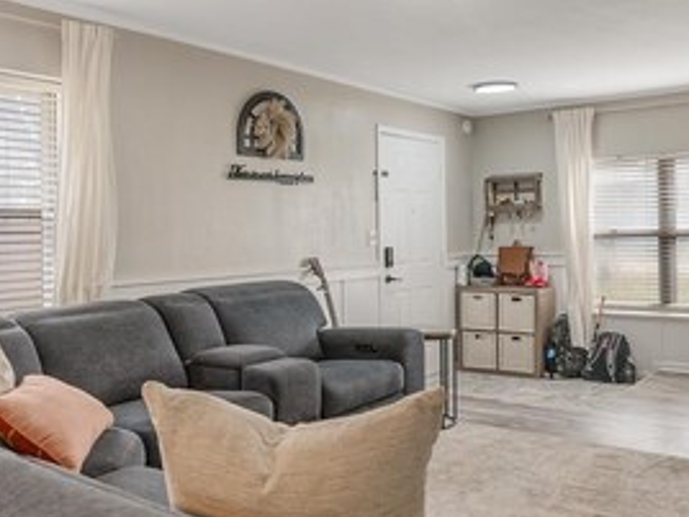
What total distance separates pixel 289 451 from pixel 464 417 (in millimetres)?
3898

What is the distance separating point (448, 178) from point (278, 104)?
93.3 inches

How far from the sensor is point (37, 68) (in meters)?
3.52

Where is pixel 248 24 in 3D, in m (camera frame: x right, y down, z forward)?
(-0.52, -1.28, 3.89)

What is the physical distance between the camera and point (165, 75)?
4.08 meters

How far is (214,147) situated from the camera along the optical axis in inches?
172

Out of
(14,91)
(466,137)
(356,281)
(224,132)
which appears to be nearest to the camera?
(14,91)

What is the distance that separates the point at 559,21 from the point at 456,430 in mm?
2435

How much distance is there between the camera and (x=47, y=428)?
2083 mm

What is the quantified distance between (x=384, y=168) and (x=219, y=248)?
6.09 ft

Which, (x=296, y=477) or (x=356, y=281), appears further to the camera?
(x=356, y=281)

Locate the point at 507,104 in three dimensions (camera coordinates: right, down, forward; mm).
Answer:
(1466, -1393, 6436)

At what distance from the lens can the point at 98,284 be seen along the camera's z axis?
363 centimetres

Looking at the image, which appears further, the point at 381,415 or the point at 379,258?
the point at 379,258

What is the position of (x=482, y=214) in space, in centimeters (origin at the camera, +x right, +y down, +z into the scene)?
(133, -43, 700)

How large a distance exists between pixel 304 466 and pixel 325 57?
397cm

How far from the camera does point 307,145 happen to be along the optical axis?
5041 millimetres

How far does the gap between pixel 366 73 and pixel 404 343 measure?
6.72ft

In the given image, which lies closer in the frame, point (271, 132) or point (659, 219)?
point (271, 132)

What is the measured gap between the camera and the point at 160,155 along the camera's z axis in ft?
13.3

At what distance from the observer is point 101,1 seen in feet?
11.5

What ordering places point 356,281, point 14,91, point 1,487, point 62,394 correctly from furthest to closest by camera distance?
point 356,281
point 14,91
point 62,394
point 1,487

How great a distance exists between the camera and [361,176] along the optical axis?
18.1ft
